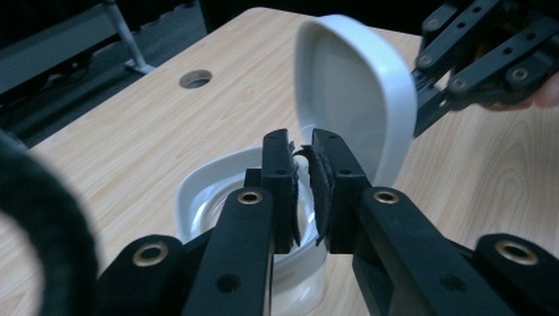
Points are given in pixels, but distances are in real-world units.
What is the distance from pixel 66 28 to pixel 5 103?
0.553 metres

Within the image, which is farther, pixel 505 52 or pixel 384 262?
pixel 505 52

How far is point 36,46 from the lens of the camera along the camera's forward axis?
1284 millimetres

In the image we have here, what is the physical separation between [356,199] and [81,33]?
176.4 centimetres

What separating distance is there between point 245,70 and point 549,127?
1.211 feet

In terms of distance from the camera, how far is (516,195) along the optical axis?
248 mm

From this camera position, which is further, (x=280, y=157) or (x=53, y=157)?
(x=53, y=157)

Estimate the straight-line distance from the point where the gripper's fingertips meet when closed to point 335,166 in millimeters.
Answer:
30

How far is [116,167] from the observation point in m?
0.323

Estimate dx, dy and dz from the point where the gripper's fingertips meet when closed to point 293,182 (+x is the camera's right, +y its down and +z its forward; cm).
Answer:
(-0.6, 0.5, -2.8)

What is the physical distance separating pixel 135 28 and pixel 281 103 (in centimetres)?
174.8

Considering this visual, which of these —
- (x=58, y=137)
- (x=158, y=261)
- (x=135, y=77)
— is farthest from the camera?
(x=135, y=77)

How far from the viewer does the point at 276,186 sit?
0.268ft

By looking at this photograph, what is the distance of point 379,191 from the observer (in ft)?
0.243

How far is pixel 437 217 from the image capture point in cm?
24.3

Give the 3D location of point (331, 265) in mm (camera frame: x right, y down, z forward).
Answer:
(41, 85, 227)

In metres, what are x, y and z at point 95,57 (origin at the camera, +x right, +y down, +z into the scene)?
(-1.195, -0.657, 1.843)

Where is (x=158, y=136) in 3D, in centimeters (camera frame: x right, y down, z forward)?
(-14.8, -2.7, 35.1)

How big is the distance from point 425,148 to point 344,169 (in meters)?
0.250

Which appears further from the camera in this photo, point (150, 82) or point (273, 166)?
point (150, 82)

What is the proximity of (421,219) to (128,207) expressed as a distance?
289 mm

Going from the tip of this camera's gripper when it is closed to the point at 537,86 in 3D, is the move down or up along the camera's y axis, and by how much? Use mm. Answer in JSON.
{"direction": "up", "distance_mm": 37}

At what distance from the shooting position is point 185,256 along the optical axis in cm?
6.1

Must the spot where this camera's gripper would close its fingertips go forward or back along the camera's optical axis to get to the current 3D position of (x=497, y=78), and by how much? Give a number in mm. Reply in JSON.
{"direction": "forward", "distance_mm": 28}

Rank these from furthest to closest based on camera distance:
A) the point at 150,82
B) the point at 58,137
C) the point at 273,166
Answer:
1. the point at 150,82
2. the point at 58,137
3. the point at 273,166

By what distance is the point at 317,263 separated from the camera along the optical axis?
0.147 metres

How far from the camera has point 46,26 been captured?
1287mm
